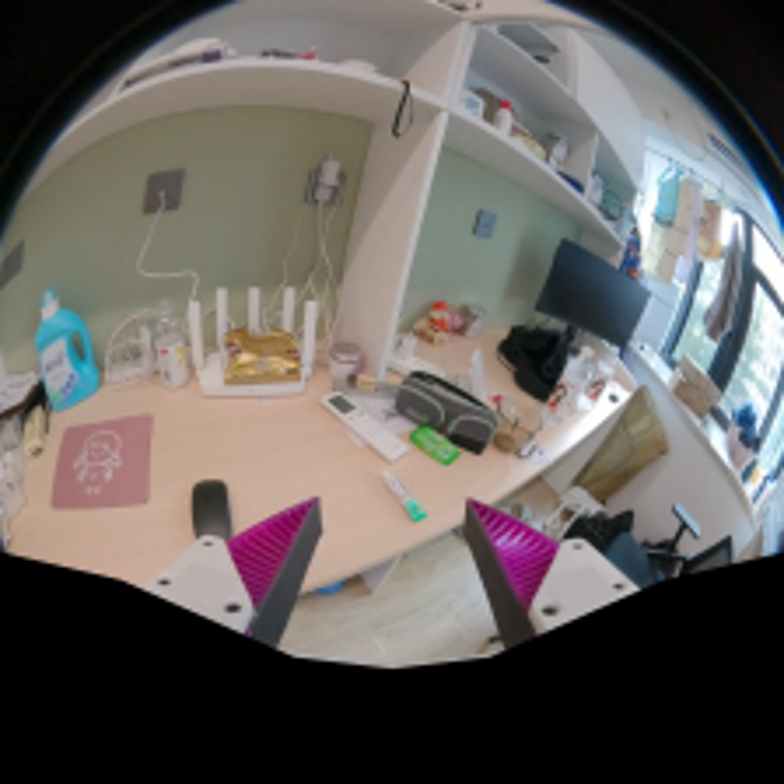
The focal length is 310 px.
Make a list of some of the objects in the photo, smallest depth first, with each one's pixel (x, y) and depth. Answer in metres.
1. black computer mouse: [211, 512], 0.333 m
2. green and white tube: [397, 488], 0.454 m
3. clear plastic bottle: [169, 334], 0.464 m
4. gold foil package: [250, 358], 0.539 m
5. green packet: [425, 439], 0.555 m
6. white wifi router: [208, 369], 0.558 m
7. black pencil case: [425, 397], 0.560 m
8. white remote control: [341, 407], 0.578 m
9. glass jar: [344, 358], 0.642 m
10. black computer monitor: [586, 292], 1.009 m

